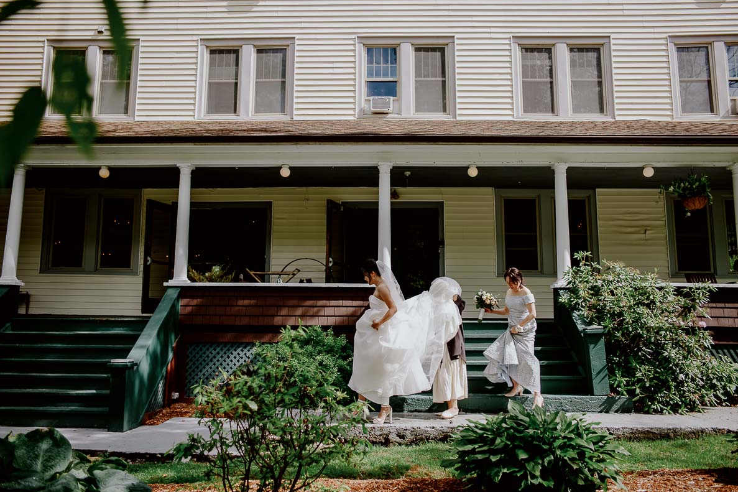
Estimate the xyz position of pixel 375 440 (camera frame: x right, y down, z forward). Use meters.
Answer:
(0.08, 2.21, 5.97)

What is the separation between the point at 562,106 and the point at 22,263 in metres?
11.6

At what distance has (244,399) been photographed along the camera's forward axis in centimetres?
339

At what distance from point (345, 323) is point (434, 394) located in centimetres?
214

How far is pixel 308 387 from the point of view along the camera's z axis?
11.6 feet

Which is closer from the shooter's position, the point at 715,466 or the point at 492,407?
the point at 715,466

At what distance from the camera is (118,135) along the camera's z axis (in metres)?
8.82

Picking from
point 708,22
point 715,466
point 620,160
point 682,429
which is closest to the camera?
point 715,466

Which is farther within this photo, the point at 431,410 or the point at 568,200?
the point at 568,200

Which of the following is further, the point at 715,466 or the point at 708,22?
the point at 708,22

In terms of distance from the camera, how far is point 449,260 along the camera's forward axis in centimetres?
1075

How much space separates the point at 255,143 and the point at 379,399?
464 cm

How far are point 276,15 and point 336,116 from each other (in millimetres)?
2587

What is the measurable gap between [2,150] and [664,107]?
11.9 m

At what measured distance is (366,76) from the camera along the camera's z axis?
1088cm

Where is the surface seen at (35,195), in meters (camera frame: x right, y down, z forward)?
(-7.07, -1.07, 11.11)

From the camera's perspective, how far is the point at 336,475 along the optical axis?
4788 mm

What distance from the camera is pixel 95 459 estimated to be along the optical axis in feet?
17.9

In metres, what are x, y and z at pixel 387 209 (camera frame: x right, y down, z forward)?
(0.31, -0.61, 8.70)

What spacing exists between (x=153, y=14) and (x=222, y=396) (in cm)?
1033

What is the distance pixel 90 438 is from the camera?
617 cm

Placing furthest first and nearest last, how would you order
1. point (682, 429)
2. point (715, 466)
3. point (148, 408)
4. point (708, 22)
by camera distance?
point (708, 22) → point (148, 408) → point (682, 429) → point (715, 466)

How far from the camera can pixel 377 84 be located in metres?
10.9
